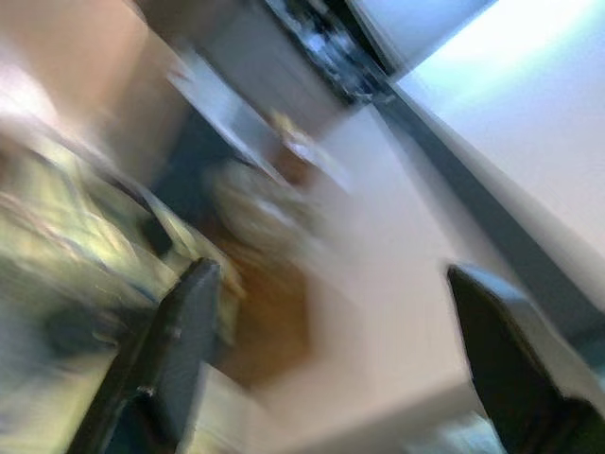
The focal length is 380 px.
Say whether point x=524, y=365 is located less than 16cm from the camera that shot this. Yes or no? yes
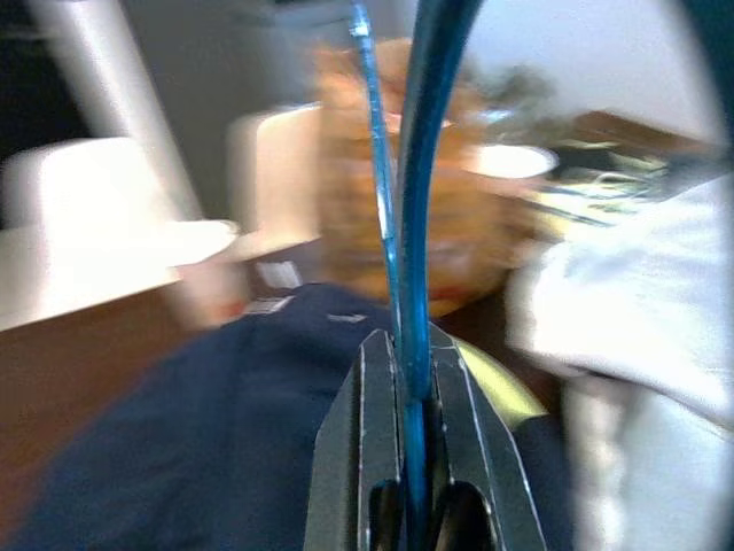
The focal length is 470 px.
Say whether point x=637, y=300 is located less than 50cm from the camera that shot this. Yes or no? yes
